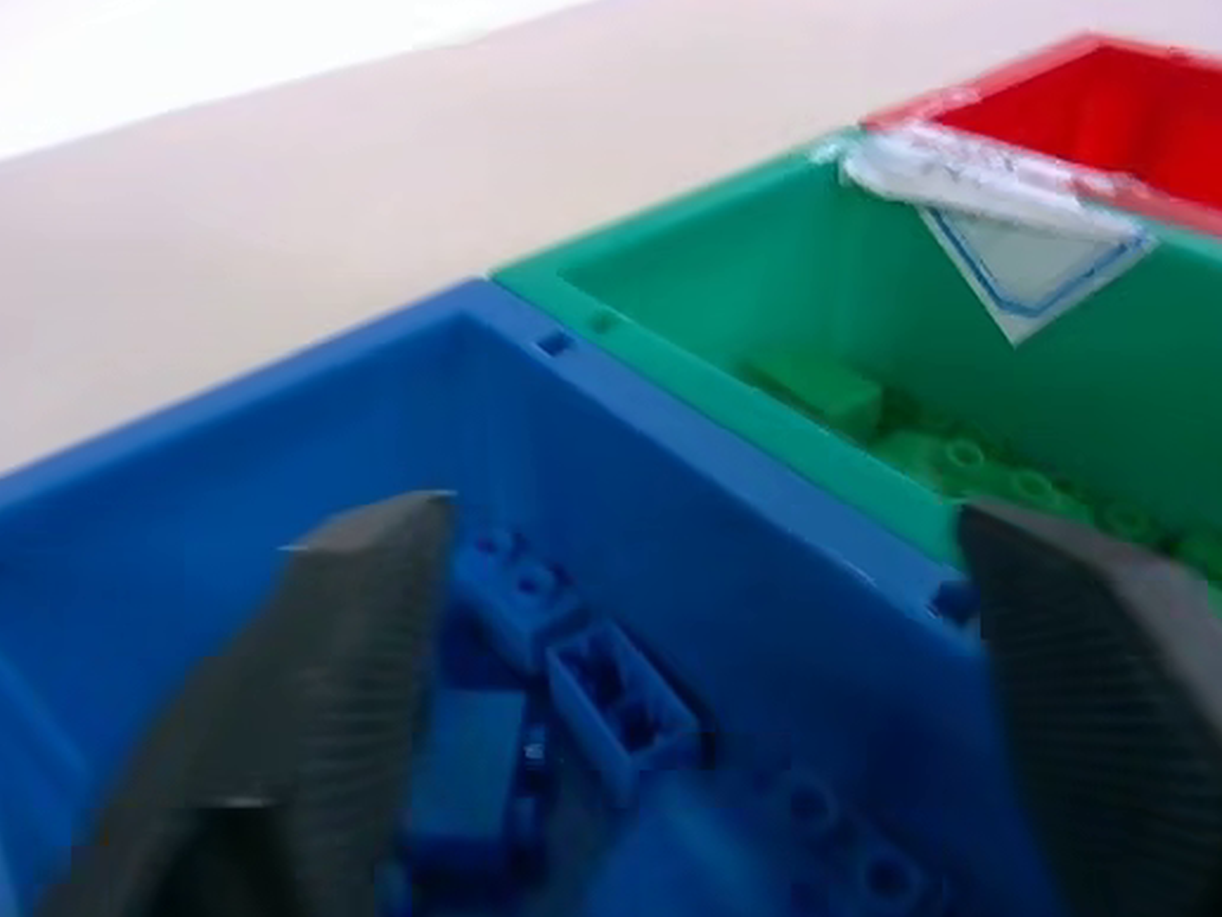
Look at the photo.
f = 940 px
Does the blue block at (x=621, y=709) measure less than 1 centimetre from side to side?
nope
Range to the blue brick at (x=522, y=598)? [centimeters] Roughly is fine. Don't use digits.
twenty centimetres
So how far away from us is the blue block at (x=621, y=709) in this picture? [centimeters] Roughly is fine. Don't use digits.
eighteen centimetres
